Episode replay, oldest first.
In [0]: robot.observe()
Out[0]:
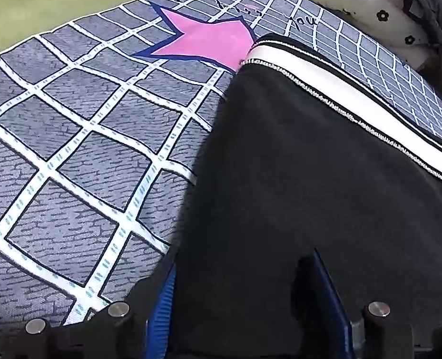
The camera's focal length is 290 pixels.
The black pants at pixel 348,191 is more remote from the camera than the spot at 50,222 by 1.9 in.
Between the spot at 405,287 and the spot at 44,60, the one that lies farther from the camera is the spot at 44,60.
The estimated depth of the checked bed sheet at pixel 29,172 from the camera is 4.1 in.
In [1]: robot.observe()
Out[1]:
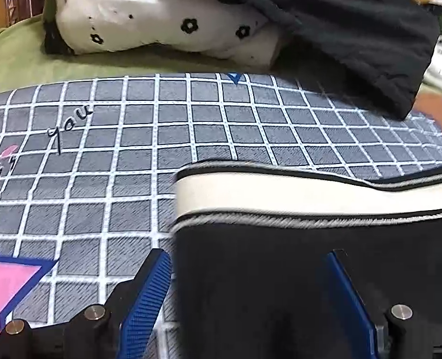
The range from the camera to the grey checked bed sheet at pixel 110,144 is 12.0 in.
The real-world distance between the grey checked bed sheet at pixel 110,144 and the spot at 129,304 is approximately 10.0 in.
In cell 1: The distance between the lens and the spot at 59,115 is 12.6 in.
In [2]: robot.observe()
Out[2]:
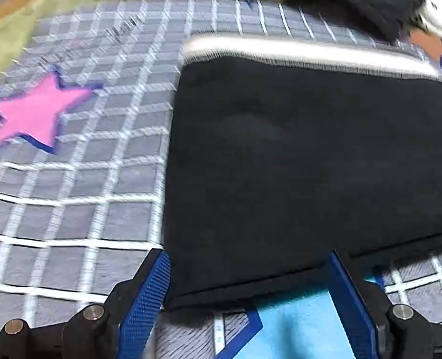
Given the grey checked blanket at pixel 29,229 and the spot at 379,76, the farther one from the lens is the spot at 379,76.
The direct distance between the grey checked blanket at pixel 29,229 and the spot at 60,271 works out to 2.0 in.
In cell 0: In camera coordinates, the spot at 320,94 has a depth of 7.7 in.
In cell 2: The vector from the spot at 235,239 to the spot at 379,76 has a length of 9.4 in.
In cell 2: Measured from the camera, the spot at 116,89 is 12.2 in away.
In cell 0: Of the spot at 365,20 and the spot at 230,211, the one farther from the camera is the spot at 365,20.
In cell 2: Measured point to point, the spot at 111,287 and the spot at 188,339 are 2.3 in apart.
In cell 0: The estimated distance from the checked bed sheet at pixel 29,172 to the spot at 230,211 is 3.4 in.
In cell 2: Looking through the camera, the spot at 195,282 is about 5.9 in away.
